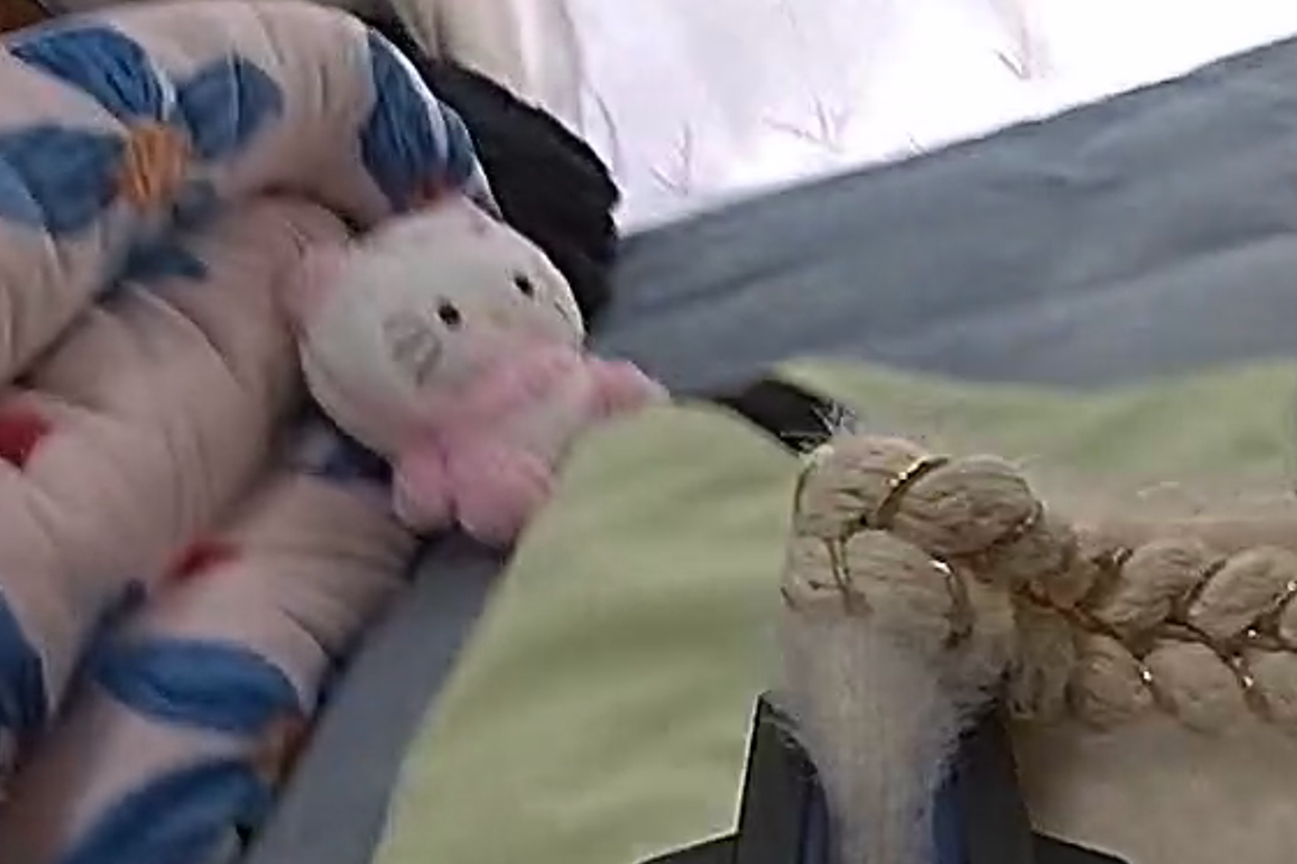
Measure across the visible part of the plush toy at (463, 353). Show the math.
Real size ≈ 14.2 cm
Endpoints: (362, 441), (557, 273)
Size in pixels = √((557 - 362)² + (441 - 273)²) = 257 px
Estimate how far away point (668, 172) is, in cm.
115.8
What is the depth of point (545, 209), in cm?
103.8
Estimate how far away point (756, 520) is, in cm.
45.2
